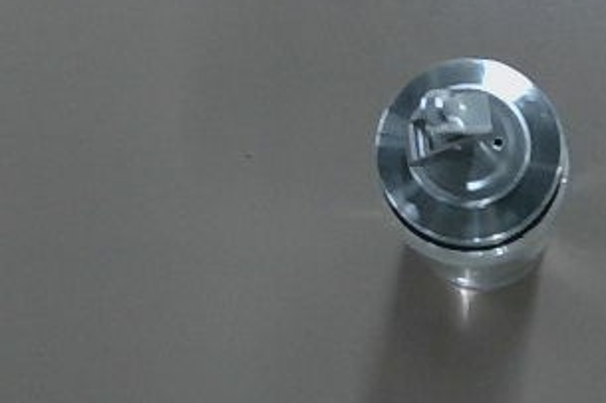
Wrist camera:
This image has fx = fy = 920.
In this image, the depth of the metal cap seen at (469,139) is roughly 23.5 centimetres.
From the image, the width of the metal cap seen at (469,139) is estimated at 5.1 centimetres.
